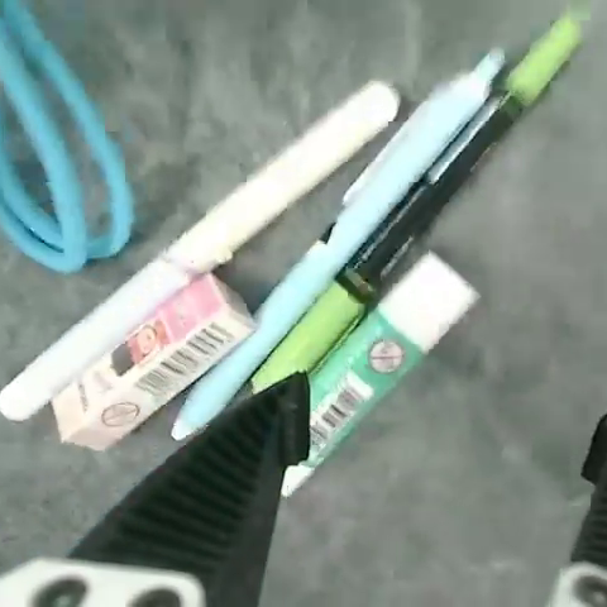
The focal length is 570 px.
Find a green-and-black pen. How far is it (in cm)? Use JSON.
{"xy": [449, 177], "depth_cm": 16.0}
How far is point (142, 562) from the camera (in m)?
0.078
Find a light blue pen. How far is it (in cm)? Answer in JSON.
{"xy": [348, 242], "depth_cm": 16.0}
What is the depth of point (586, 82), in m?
0.169
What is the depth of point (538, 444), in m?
0.186
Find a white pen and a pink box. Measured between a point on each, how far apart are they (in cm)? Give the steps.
White pen: at (197, 253), depth ≈ 15.7 cm
Pink box: at (152, 361), depth ≈ 15.3 cm
Offset in the image plane ≈ 3.1 cm
Depth offset = 15.7 − 15.3 = 0.4 cm
Distance = √(offset in the image plane² + depth offset²) = √(3.1² + 0.4²) = 3.1 cm
